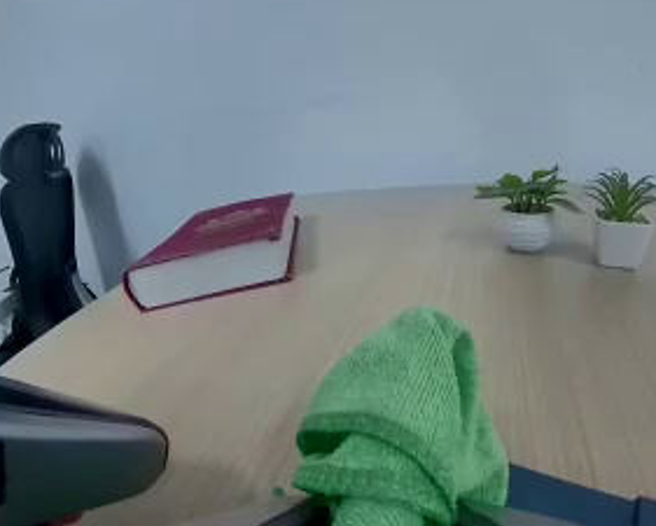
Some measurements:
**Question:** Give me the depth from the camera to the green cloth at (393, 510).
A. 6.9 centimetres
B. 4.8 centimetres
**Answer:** A. 6.9 centimetres

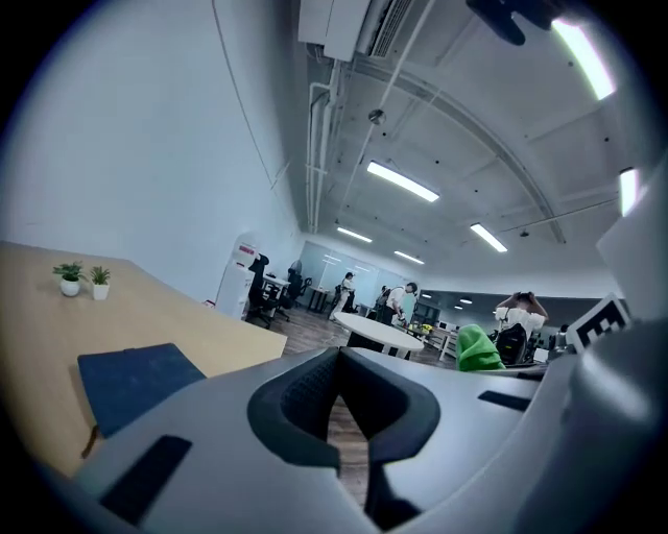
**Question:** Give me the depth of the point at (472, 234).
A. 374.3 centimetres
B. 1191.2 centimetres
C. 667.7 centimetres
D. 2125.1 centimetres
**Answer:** A. 374.3 centimetres

